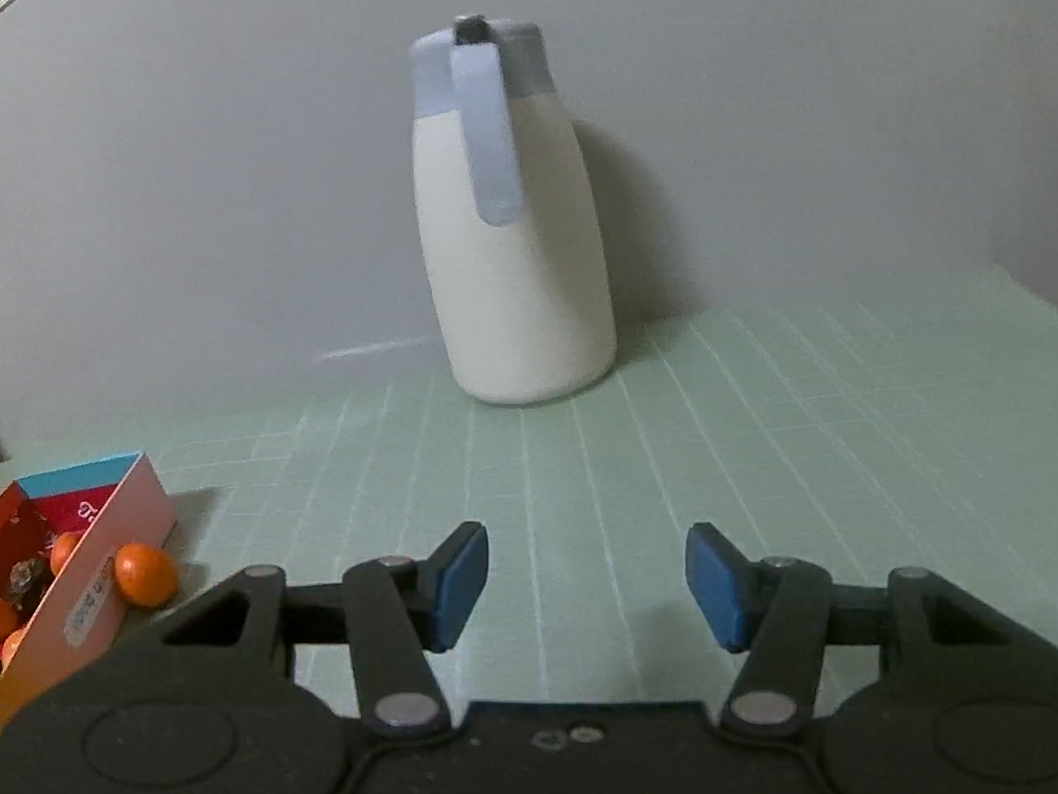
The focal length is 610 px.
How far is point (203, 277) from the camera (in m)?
0.492
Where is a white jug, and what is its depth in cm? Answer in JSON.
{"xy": [501, 183], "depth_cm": 31.5}
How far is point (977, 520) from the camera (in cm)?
25.1
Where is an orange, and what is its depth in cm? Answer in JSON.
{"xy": [144, 569], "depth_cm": 26.4}
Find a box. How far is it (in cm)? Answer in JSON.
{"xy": [112, 502], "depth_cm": 28.3}
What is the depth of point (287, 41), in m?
0.410
